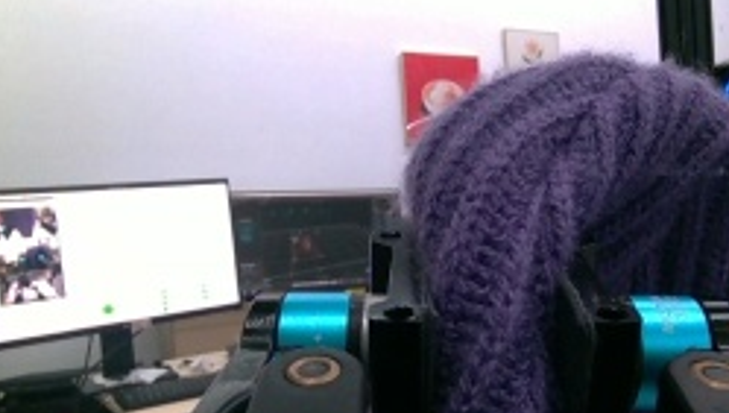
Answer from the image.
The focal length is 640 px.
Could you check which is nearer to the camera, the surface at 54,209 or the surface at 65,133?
surface at 54,209
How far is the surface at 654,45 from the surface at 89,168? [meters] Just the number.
3.59
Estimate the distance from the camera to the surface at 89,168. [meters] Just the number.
2.96
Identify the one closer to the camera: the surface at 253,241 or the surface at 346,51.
surface at 253,241
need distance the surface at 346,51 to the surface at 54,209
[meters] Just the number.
2.15
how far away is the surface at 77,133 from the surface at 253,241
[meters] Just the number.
1.47
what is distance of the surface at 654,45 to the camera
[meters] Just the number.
4.27
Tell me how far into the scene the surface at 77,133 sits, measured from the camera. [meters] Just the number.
2.96
